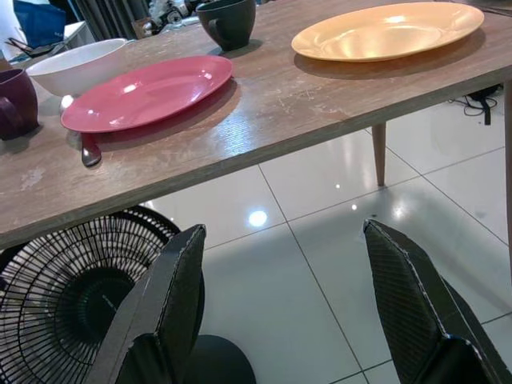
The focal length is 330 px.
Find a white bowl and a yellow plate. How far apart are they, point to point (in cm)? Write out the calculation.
White bowl: at (72, 72), depth ~ 43.0 cm
Yellow plate: at (386, 32), depth ~ 39.7 cm
Gap across the image ~ 40.6 cm
Depth gap = 43.0 - 39.7 = 3.3 cm
Total distance = sqrt(gap across the image**2 + depth gap**2) = sqrt(40.6**2 + 3.3**2) = 40.7 cm
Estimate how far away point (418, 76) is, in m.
0.296
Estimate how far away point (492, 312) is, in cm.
80.0
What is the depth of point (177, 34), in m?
0.696
